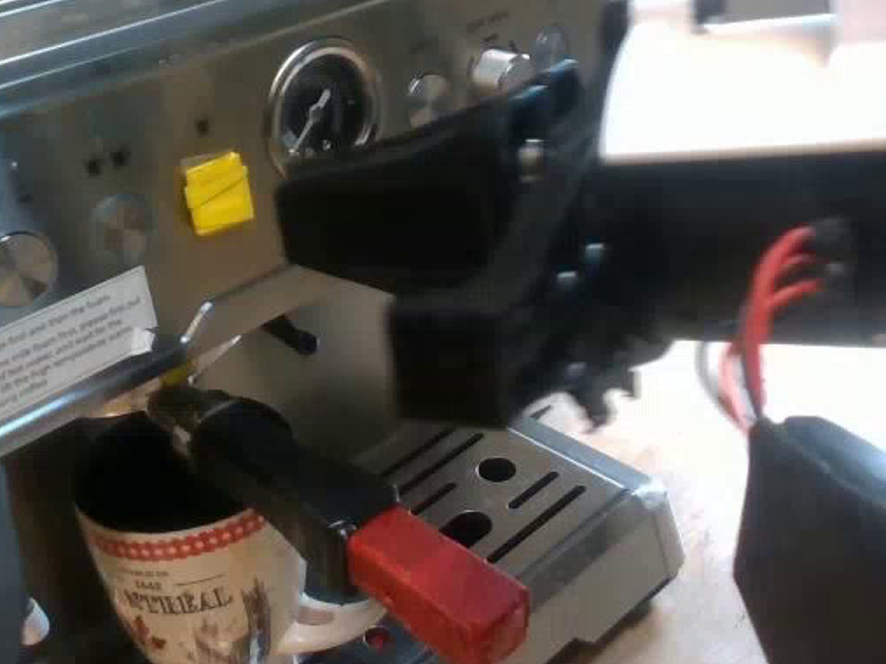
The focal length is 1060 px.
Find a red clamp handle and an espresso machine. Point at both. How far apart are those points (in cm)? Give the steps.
Red clamp handle: pixel (460, 607), depth ≈ 25.2 cm
Espresso machine: pixel (2, 96), depth ≈ 25.8 cm
Gap in the image plane ≈ 16.4 cm
Depth gap = 25.8 - 25.2 = 0.6 cm
Distance = √(gap in the image plane² + depth gap²) = √(16.4² + 0.6²) = 16.4 cm
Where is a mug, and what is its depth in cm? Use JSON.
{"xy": [200, 577], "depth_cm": 35.4}
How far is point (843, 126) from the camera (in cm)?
19.2
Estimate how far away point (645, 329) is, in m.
0.223
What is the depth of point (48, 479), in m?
0.423
